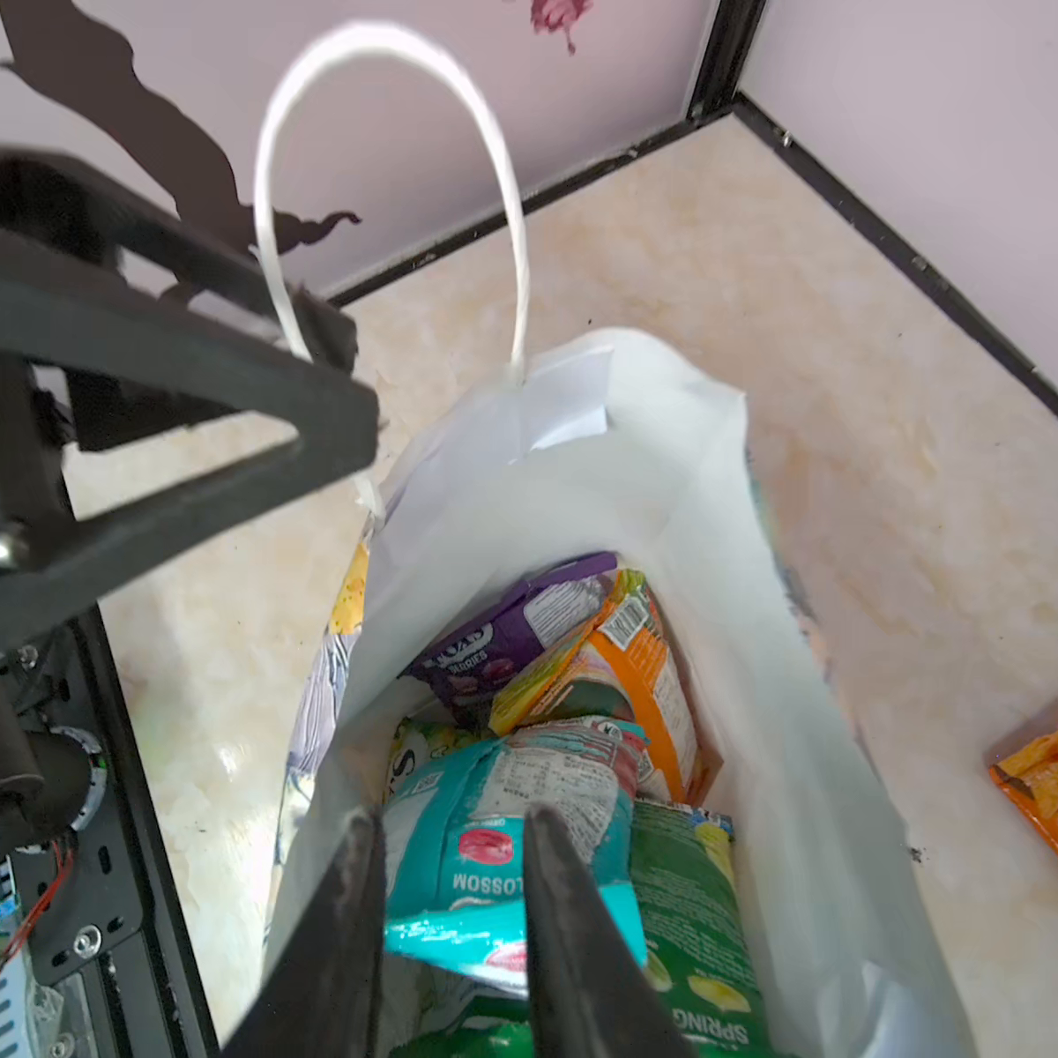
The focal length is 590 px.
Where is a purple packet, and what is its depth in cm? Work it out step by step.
Location: (476, 659)
Edge pixels: (441, 700), (587, 554)
Apparent size = sqrt((587 - 441)**2 + (700 - 554)**2) = 206 px
Actual size ~ 11.2 cm
Depth = focal length * actual size / apparent size = 590 * 11.2 / 206 = 32.1 cm
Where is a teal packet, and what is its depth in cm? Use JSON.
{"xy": [564, 765], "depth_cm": 24.0}
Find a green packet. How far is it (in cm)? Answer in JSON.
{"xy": [699, 972], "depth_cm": 19.6}
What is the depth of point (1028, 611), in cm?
40.1
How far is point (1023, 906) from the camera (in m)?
0.342
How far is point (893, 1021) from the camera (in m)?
0.150
